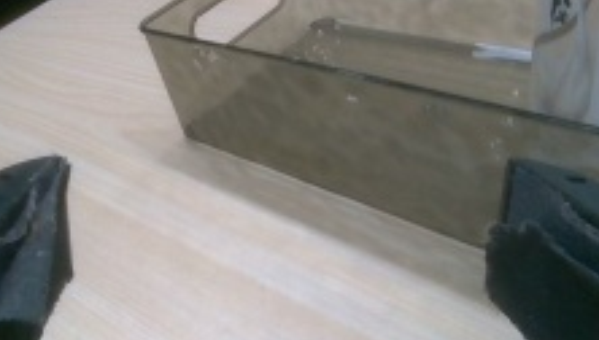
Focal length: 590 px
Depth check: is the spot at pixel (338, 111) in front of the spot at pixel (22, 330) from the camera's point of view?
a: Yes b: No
b
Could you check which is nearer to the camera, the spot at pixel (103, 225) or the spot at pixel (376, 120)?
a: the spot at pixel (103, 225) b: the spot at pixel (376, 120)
b
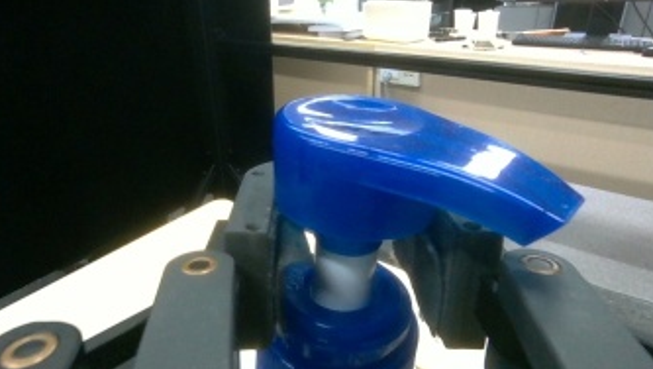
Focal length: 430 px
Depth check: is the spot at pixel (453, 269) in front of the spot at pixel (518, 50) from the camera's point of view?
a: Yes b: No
a
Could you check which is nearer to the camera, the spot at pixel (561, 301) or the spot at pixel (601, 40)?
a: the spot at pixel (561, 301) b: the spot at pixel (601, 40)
a
